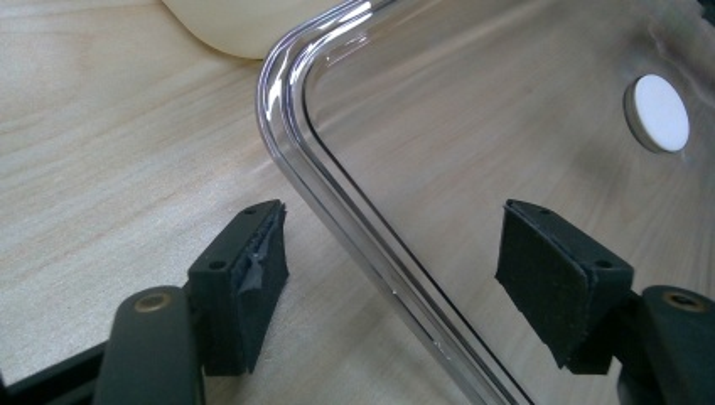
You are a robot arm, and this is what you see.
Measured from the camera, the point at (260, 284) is 7 centimeters away.
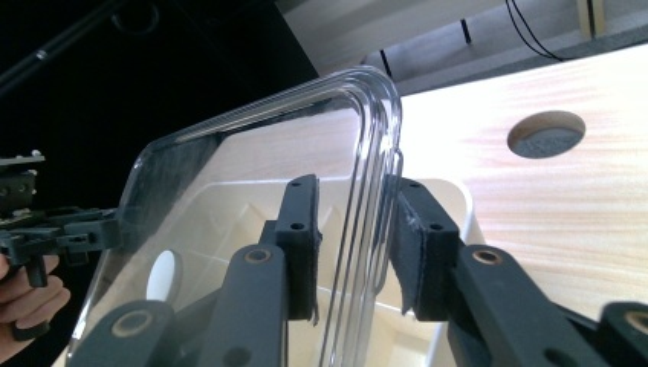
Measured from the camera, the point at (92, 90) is 116 centimeters away.
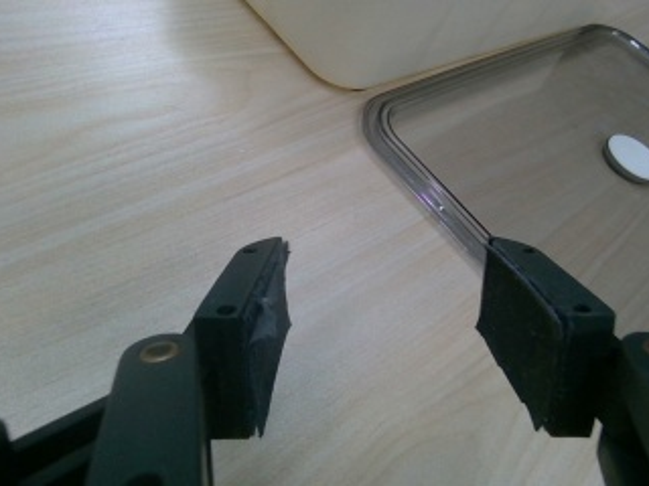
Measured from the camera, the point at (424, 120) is 23 centimeters away.
